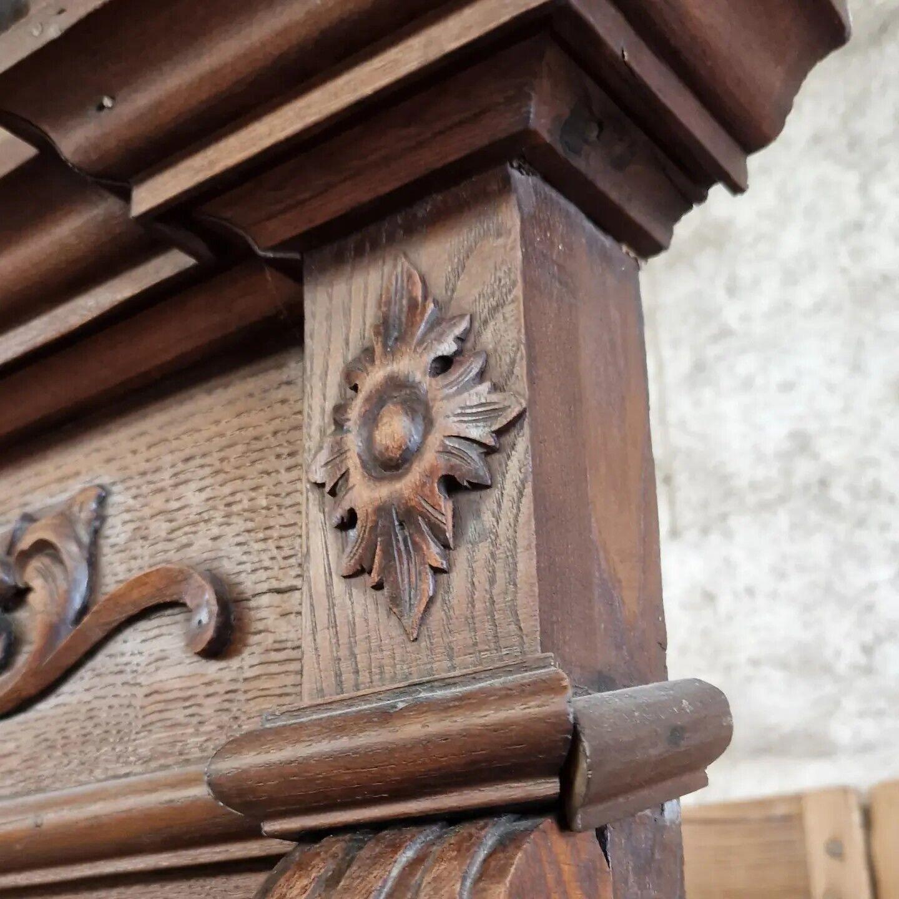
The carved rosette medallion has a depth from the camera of 47 cm.
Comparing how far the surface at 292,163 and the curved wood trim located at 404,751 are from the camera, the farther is the surface at 292,163.
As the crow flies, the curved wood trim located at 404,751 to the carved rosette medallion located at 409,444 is 9 cm.
